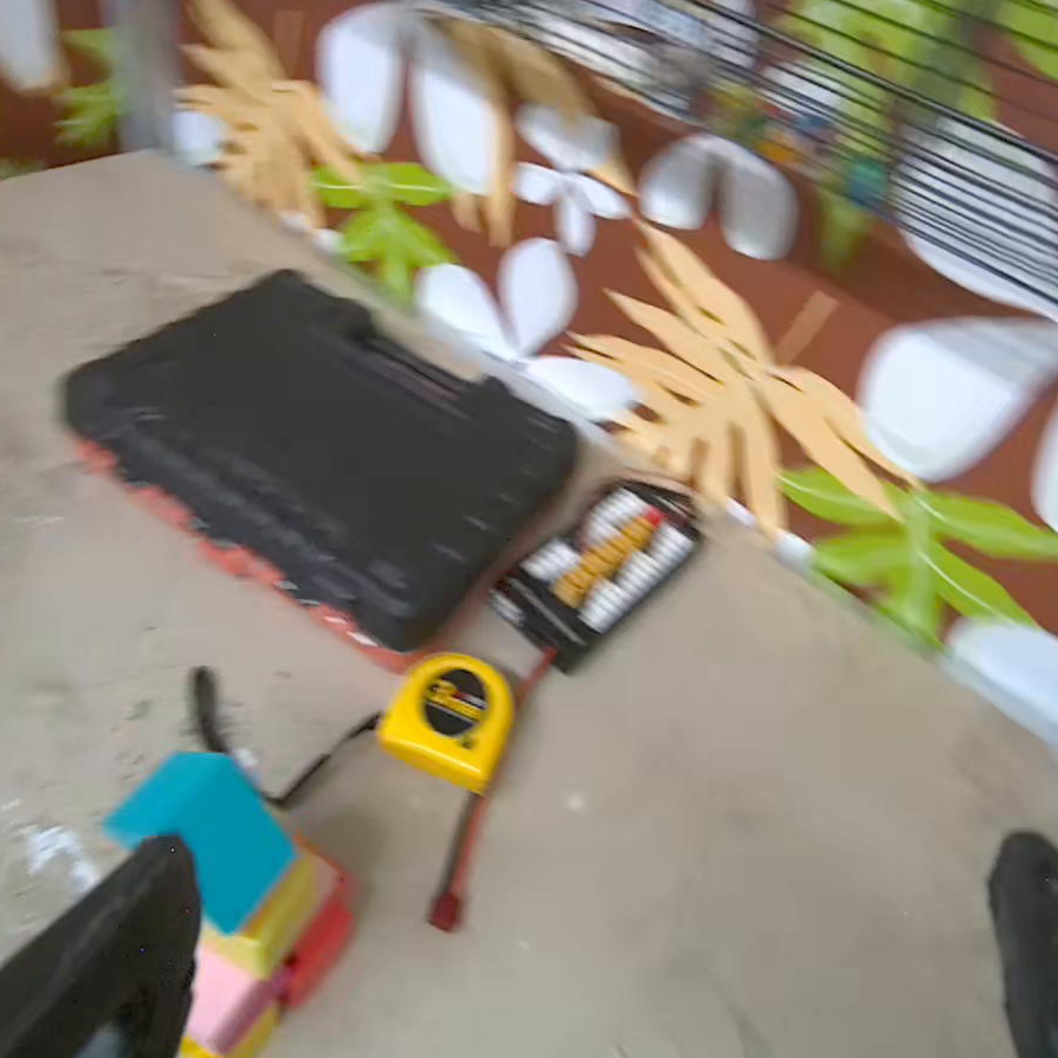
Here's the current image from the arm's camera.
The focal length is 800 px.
(1) Between the yellow tape measure near (447, 721) and the teal block near (195, 800), which is further from where the shot was taken?
Solution: I think the yellow tape measure.
(2) Looking at the yellow tape measure near (447, 721), how wide is it?
Solution: About 0.058 m across.
